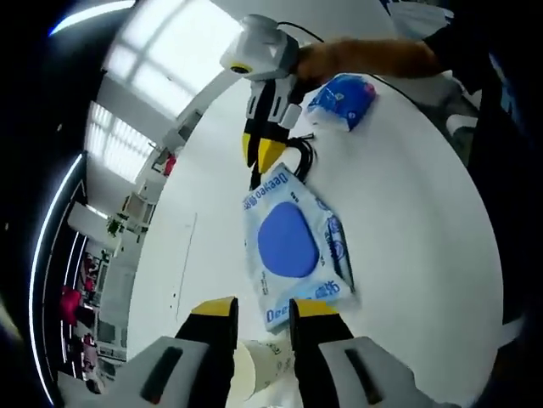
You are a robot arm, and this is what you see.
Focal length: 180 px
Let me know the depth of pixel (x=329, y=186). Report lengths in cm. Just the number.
24.4
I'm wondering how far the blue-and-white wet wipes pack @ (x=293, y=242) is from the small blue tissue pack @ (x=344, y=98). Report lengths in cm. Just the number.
25.4
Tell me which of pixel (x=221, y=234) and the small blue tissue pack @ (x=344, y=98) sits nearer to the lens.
small blue tissue pack @ (x=344, y=98)
